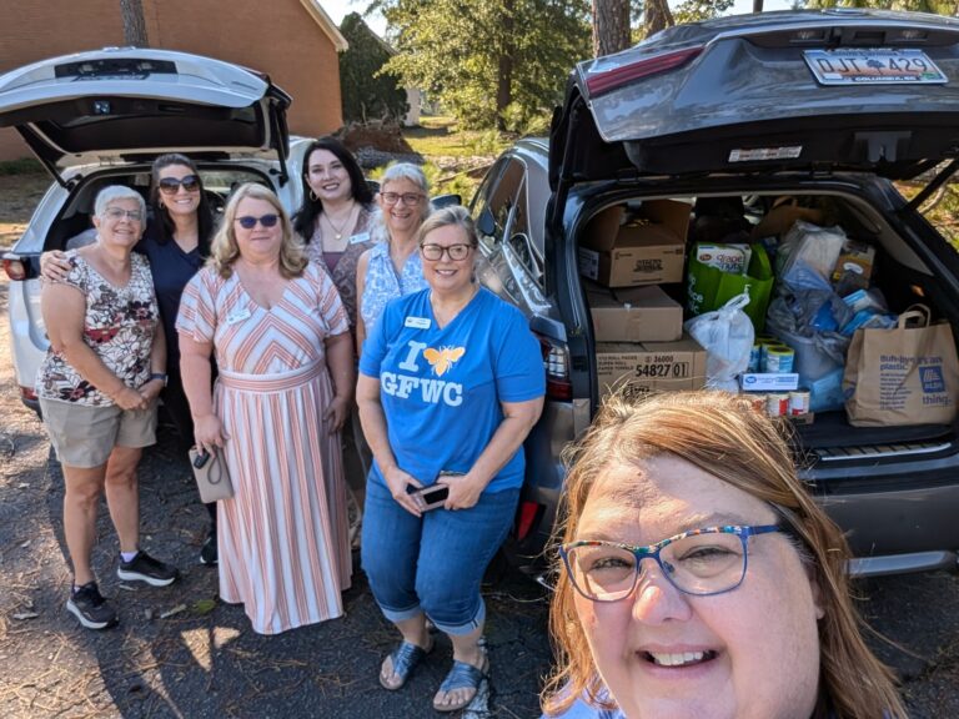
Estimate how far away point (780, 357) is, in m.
2.896
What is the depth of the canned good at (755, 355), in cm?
296.9
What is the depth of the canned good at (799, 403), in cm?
283.2
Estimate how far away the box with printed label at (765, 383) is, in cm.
284.2
